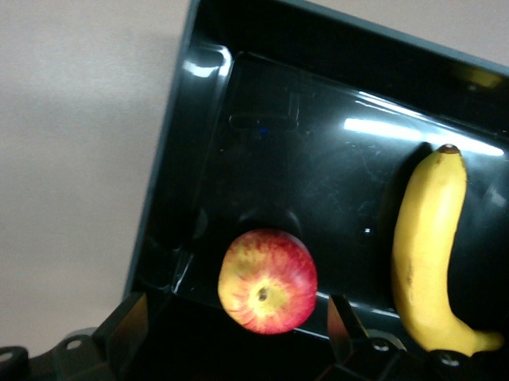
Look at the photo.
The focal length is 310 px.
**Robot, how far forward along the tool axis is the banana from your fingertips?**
approximately 2.4 inches

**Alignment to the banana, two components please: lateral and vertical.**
5.4 inches to the right; 1.9 inches up

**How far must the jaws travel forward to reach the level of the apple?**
approximately 1.6 inches

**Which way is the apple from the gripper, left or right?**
right

